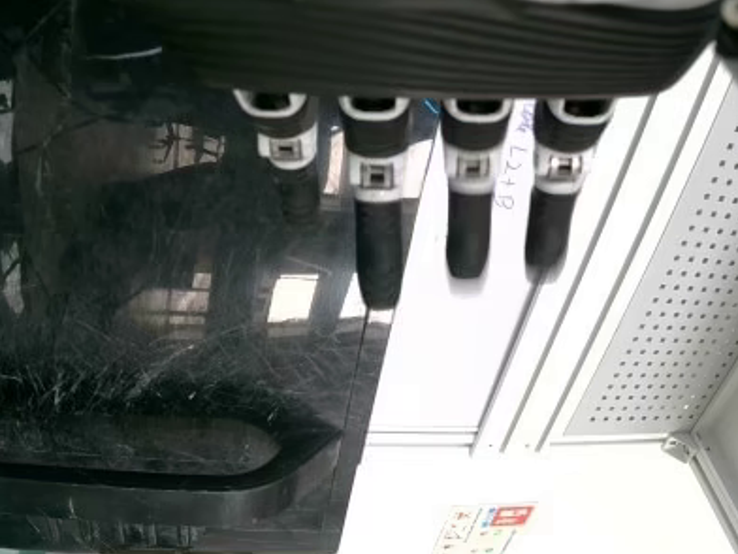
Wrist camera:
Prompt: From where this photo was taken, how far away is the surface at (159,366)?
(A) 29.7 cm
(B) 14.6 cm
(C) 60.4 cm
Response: A

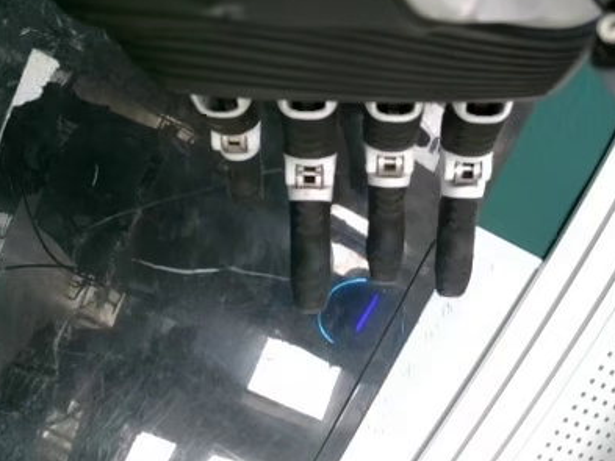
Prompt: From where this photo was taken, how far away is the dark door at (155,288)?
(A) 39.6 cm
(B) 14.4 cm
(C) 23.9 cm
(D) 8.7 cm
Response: C

